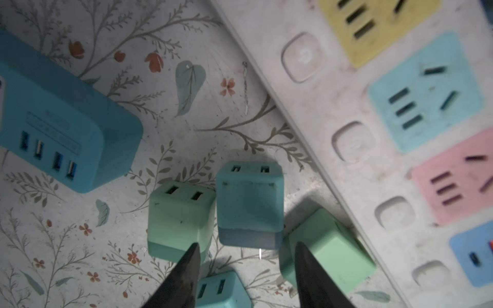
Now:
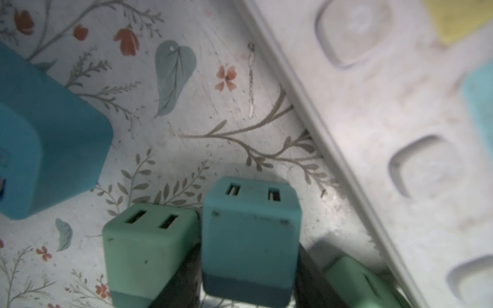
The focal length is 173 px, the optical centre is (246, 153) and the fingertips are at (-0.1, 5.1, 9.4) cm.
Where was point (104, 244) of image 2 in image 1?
[150, 209]
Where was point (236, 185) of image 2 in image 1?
[237, 166]
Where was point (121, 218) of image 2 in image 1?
[161, 190]
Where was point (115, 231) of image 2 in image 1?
[159, 198]
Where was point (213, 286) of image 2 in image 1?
[226, 237]
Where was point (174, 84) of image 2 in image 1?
[190, 92]
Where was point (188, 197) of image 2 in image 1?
[201, 177]
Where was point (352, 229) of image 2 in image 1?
[324, 194]
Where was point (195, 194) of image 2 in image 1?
[206, 174]
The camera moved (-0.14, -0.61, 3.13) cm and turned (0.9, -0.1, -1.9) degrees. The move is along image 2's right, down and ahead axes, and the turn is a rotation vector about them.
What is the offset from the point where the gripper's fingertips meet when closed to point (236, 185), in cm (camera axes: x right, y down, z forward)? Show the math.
Same point in image 1: (237, 166)
Lens distortion: small
Corrected for the turn = (237, 166) rotated by (-0.9, 0.1, 1.9) degrees = (237, 168)
Shift in y = 168 - 185 = -17 px
Pixels from centre = 168 - 153 = 15 px
Depth = (focal length · move down - pixels from centre · move ahead) / shift = (173 · (-0.61) - 15 · 3.13) / (-17) = (-105.53 - 46.95) / (-17) = -152.48 / (-17) = 9.0 cm
Right of the camera = (x - centre x) · depth / focal length = (236 - 246) · 9.0 / 173 = -0.5 cm
Down from the camera = (y - centre y) · depth / focal length = (185 - 153) · 9.0 / 173 = 1.7 cm
From the fingertips = (right, down, depth) - fingertips = (-0.5, 1.7, 9.0) - (-0.1, 5.1, 9.4) = (-0.4, -3.4, -0.4) cm
Is that point where the fingertips would close? no
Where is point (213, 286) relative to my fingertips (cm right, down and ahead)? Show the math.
Same point in image 1: (226, 237)
Lens distortion: small
Corrected for the turn = (226, 237) rotated by (-0.9, 0.1, 1.9) degrees = (223, 240)
Shift in y = 240 - 286 = -46 px
Pixels from centre = 240 - 153 = 87 px
Depth = (focal length · move down - pixels from centre · move ahead) / shift = (173 · (-0.61) - 87 · 3.13) / (-46) = (-105.53 - 272.31) / (-46) = -377.84 / (-46) = 8.2 cm
Right of the camera ≈ -1.6 cm
Down from the camera ≈ 5.9 cm
From the fingertips = (right, down, depth) - fingertips = (-1.6, 5.9, 8.2) - (-0.1, 5.1, 9.4) = (-1.5, 0.8, -1.2) cm
Is that point where the fingertips would close? yes
